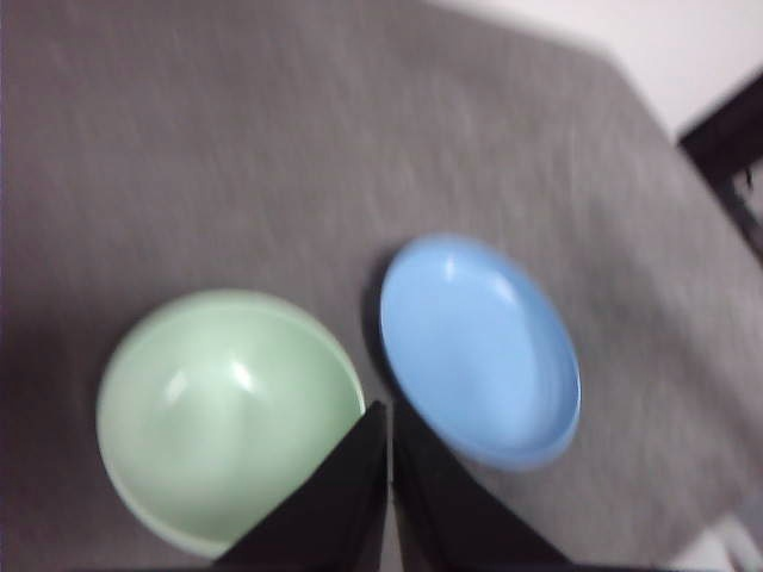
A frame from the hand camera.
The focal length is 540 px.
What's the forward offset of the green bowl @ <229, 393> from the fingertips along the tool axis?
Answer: 192 mm.
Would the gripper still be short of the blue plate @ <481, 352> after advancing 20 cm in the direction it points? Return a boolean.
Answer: True
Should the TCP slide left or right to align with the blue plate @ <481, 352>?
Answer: Right.
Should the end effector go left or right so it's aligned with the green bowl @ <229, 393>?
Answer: Left.
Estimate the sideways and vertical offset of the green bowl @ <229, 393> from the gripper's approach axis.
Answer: Left: 103 mm; down: 113 mm.
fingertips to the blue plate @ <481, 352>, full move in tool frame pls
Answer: Right: 78 mm; down: 148 mm; forward: 318 mm.
